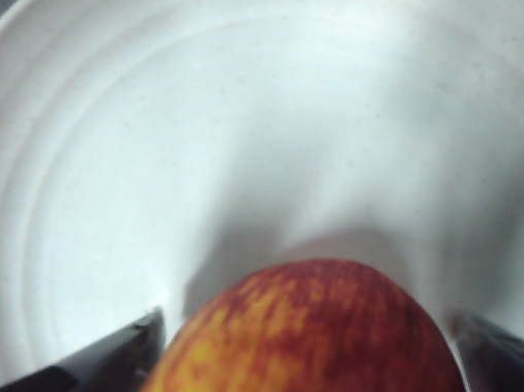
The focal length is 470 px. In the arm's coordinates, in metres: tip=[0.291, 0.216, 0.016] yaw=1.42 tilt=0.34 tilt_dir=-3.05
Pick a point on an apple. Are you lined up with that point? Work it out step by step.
Apple: pixel (306, 369)
Where the gripper would land: (313, 323)
Gap right in the picture ≈ 0.003 m
Gap up in the picture ≈ 0.006 m (measured in the arm's xy plane; from this camera angle, the point appears below the landing spot)
Picture right, in the arm's axes = (cos(yaw), sin(yaw)) = (cos(1.42), sin(1.42)) = (0.150, 0.989)
Picture up, in the arm's axes = (-sin(yaw), cos(yaw)) = (-0.989, 0.150)
Move = gap right · picture right + gap up · picture up = 0.003 · (0.150, 0.989) + 0.006 · (-0.989, 0.150) = (-0.005, 0.004) m
New position = tip + move = (0.291, 0.216) + (-0.005, 0.004) = (0.286, 0.220) m
Distance to move = √((-0.005)² + 0.004²) = 0.006 m
Lined up (within 0.02 m)? 0.006 < 0.02, so yes
